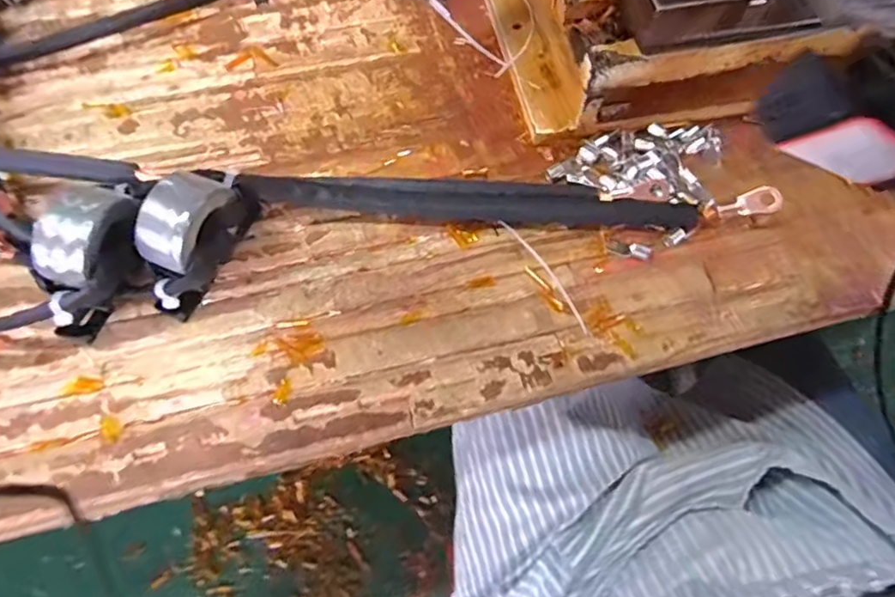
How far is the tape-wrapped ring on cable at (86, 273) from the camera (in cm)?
38.1
